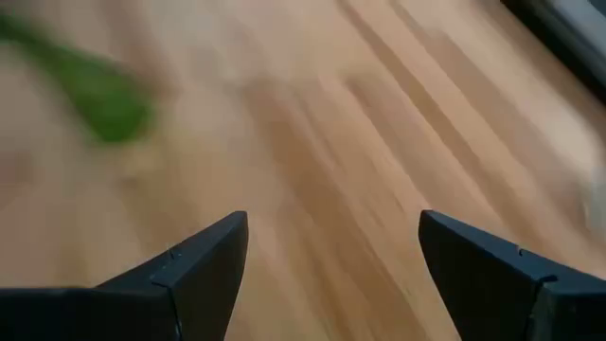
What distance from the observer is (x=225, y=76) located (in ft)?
0.993

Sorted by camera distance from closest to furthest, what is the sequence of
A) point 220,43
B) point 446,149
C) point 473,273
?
1. point 473,273
2. point 446,149
3. point 220,43

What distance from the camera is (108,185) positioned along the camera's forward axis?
273 millimetres

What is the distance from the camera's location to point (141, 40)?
0.316 m

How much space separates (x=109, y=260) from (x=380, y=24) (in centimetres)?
33.3

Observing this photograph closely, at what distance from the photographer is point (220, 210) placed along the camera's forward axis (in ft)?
0.873

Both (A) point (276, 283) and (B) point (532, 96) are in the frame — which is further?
(B) point (532, 96)

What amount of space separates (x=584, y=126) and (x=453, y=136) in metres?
0.122

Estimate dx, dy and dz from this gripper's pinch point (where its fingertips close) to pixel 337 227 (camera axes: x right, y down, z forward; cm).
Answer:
(1.3, 2.9, 15.2)

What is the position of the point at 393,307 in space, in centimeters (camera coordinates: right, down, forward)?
(6.6, 10.7, 24.4)

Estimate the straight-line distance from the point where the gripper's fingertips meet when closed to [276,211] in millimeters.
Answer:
162

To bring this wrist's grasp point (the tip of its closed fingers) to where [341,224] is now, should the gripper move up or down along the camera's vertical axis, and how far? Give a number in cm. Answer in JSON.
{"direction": "down", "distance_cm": 2.7}

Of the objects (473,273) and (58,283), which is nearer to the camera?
(473,273)

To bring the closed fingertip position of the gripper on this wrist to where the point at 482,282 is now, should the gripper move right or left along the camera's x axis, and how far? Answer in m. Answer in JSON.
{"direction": "right", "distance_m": 0.031}

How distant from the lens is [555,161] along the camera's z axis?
27.4 centimetres

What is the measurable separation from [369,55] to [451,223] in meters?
0.251

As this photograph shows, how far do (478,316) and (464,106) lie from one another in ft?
0.842

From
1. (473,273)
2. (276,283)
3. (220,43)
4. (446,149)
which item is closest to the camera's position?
(473,273)

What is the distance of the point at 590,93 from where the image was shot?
0.956 ft

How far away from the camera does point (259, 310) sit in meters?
0.244

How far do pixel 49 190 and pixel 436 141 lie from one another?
0.348 meters

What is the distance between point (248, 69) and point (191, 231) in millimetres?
162

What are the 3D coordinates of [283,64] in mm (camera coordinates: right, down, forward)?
(-25, -105, 305)

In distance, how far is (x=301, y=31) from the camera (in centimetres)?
31.6

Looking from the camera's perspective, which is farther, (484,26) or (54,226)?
(484,26)

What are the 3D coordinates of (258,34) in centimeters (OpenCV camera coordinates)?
(-5.1, -14.0, 31.6)

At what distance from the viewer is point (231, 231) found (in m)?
0.088
